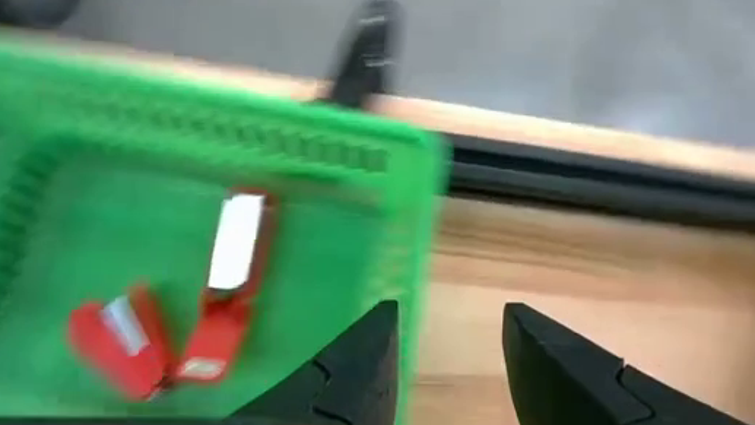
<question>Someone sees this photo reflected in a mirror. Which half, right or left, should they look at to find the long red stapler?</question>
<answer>right</answer>
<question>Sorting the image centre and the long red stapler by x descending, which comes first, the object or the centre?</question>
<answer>the centre</answer>
